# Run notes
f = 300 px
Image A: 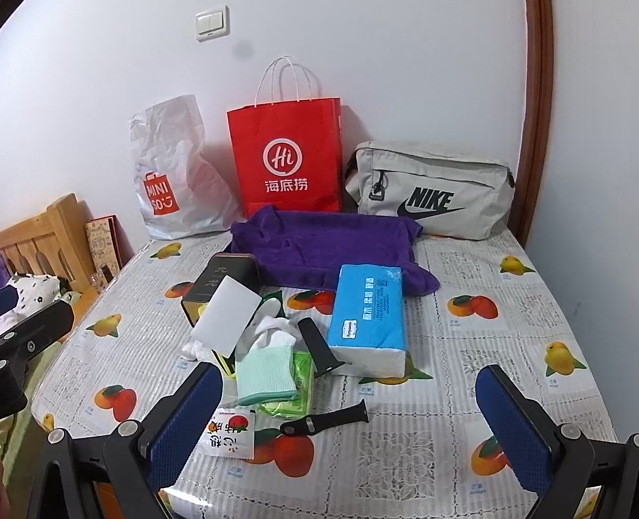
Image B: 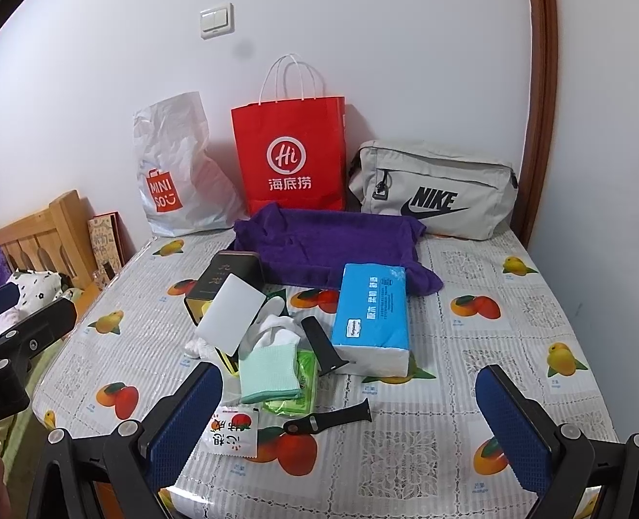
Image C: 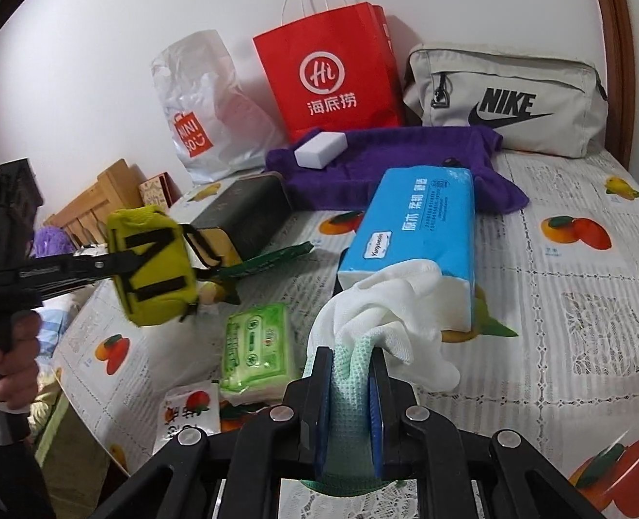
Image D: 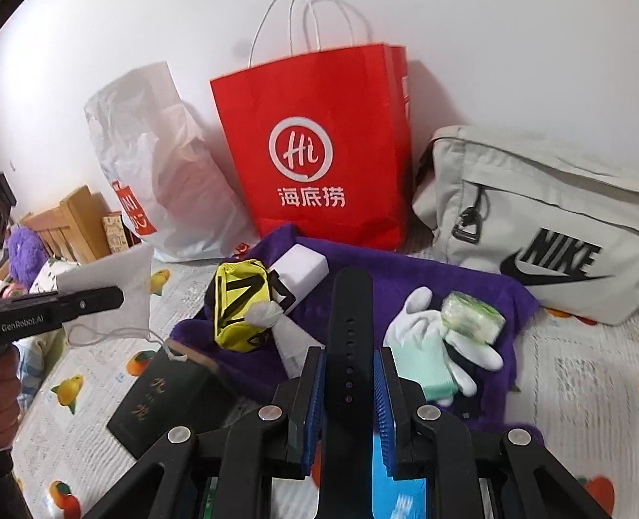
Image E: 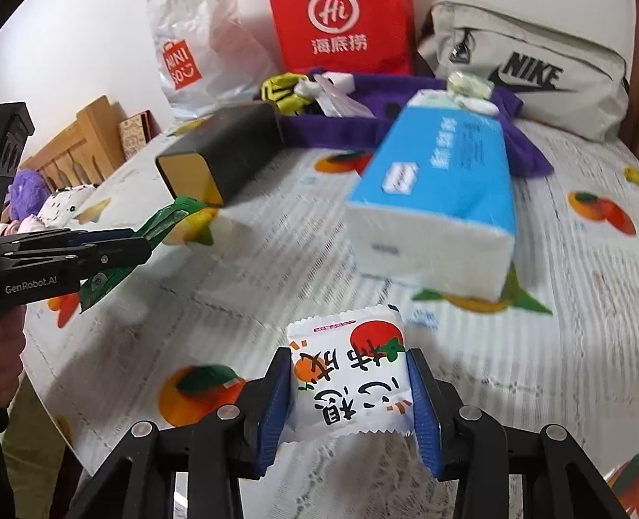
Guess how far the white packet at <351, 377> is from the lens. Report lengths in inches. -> 3.9 inches.
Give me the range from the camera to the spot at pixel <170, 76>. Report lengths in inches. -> 18.0 inches.
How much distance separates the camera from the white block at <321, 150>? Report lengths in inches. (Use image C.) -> 17.6 inches.
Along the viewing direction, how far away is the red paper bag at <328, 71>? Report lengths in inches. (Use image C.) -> 18.2 inches.
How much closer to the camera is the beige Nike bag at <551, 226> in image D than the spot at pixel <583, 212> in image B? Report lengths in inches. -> 8.5 inches.
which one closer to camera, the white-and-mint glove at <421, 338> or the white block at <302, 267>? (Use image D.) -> The white-and-mint glove.
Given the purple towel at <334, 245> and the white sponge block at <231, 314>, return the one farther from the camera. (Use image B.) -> The purple towel.
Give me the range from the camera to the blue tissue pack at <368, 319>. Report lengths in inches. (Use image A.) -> 13.2 inches.
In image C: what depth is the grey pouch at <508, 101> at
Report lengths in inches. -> 13.5 inches.
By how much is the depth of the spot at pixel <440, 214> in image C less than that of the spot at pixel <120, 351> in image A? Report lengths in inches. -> 7.2 inches.
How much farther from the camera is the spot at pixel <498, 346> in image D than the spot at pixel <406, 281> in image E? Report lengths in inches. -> 2.3 inches.
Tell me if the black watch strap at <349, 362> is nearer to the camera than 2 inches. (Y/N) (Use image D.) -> N.
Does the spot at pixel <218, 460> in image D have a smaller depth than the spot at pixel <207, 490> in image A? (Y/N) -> Y.
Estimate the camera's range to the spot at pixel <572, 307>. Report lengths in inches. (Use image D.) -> 9.8 inches.
